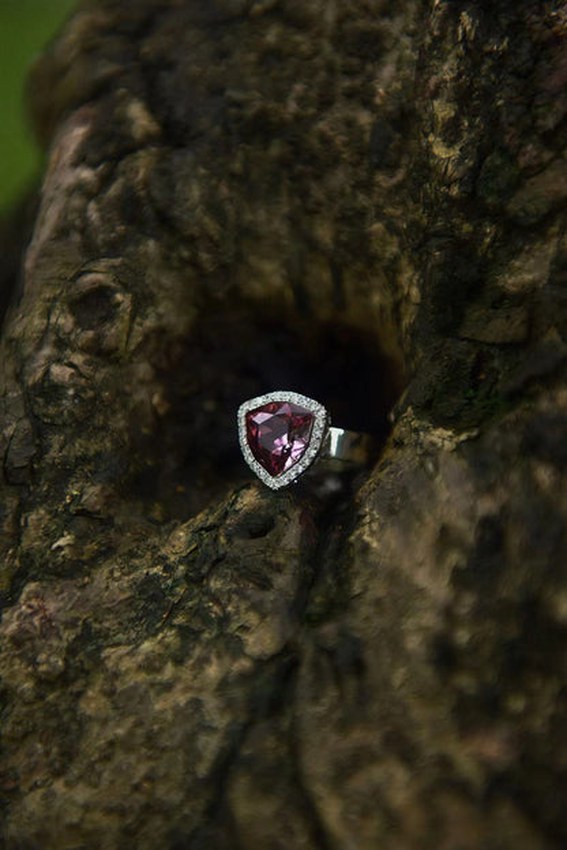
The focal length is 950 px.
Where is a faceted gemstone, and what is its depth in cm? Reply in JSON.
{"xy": [278, 434], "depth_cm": 13.5}
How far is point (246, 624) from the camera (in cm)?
12.1
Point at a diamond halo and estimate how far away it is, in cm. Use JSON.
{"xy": [310, 449], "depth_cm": 13.4}
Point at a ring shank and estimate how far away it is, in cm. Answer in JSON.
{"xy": [346, 448], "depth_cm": 13.7}
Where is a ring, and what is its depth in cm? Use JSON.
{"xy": [295, 438], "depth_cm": 13.6}
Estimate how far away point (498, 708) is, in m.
0.108
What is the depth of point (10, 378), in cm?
14.1
